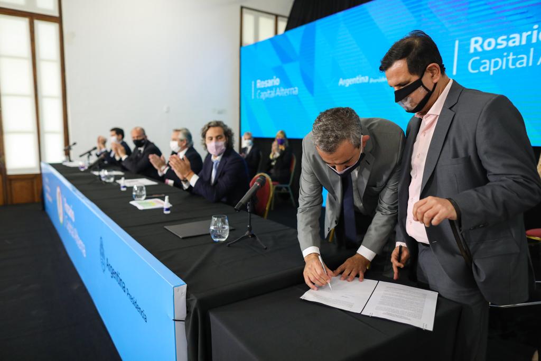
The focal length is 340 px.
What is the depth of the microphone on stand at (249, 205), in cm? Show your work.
Opposite edges: (263, 175), (256, 241)
Physical span: about 30.2 cm
Span in the image = sqrt((263 - 256)^2 + (241 - 175)^2) = 66 px
Distance from the camera = focal length * physical span / span in the image = 340 * 30.2 / 66 = 155.6 cm
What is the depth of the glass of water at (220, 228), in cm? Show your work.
Opposite edges: (220, 214), (220, 242)
Physical span: about 12.4 cm
Span in the image = 242 - 214 = 28 px
Distance from the camera = focal length * physical span / span in the image = 340 * 12.4 / 28 = 150.6 cm
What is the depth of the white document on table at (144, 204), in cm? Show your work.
Opposite edges: (130, 204), (164, 201)
Physical span: about 23.8 cm
Span in the image = sqrt((164 - 130)^2 + (204 - 201)^2) = 34 px
Distance from the camera = focal length * physical span / span in the image = 340 * 23.8 / 34 = 238.0 cm
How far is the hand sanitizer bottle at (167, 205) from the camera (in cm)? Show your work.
Opposite edges: (168, 195), (166, 214)
Physical span: about 12.0 cm
Span in the image = sqrt((168 - 166)^2 + (214 - 195)^2) = 19 px
Distance from the camera = focal length * physical span / span in the image = 340 * 12.0 / 19 = 214.7 cm
